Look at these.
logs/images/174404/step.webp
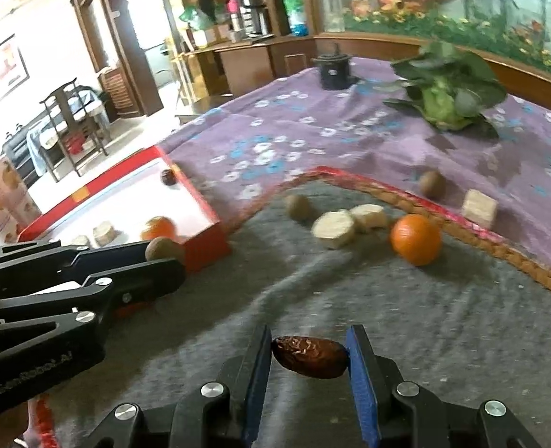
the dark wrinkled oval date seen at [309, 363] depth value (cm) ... 10.4
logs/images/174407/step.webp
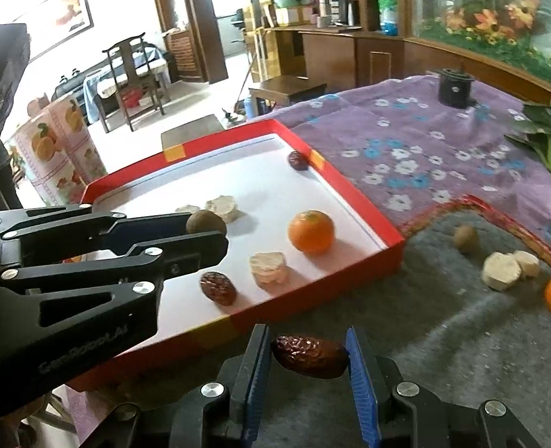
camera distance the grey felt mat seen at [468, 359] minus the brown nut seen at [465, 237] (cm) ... -5.1
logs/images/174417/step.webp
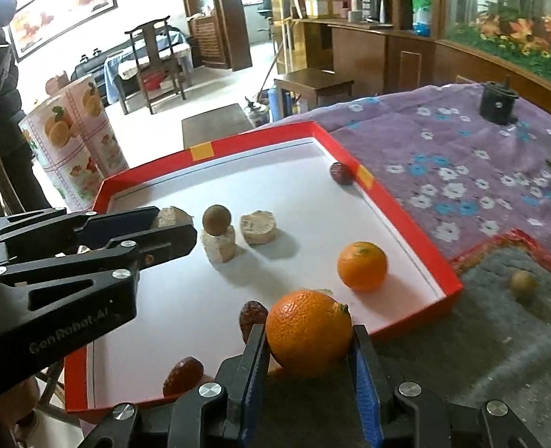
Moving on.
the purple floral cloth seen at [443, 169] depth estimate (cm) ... 29.0
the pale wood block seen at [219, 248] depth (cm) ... 21.2
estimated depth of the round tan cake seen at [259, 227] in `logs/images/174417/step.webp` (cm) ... 22.7
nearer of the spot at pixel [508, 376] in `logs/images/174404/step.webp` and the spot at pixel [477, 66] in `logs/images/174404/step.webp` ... spot at pixel [508, 376] in `logs/images/174404/step.webp`
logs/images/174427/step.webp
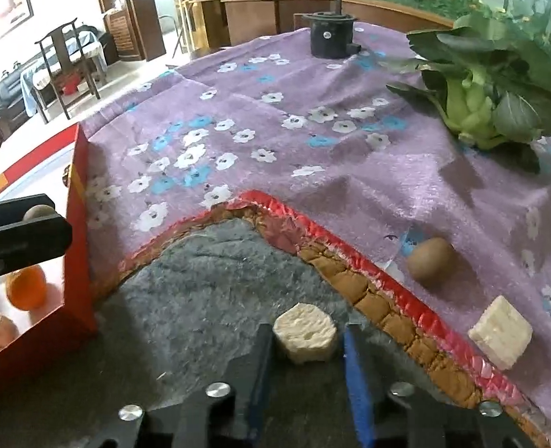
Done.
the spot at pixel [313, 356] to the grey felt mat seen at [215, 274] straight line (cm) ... 6.6
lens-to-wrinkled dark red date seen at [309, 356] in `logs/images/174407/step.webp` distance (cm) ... 10.3
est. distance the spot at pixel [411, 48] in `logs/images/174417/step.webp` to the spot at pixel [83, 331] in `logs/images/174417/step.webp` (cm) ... 160.1
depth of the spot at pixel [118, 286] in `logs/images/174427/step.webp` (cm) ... 15.3
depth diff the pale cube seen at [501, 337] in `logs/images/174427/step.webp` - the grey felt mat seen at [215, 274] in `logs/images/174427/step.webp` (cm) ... -5.3
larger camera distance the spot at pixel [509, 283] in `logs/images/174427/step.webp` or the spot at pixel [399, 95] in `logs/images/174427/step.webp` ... spot at pixel [399, 95] in `logs/images/174427/step.webp`
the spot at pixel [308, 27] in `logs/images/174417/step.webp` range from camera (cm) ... 178.2
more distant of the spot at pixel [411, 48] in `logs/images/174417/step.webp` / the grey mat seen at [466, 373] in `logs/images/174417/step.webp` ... spot at pixel [411, 48] in `logs/images/174417/step.webp`
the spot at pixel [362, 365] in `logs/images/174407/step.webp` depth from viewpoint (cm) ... 8.5
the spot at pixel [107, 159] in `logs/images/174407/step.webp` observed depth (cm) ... 239.0
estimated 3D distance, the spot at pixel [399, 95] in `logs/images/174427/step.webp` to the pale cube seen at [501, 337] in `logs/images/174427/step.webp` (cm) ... 26.1
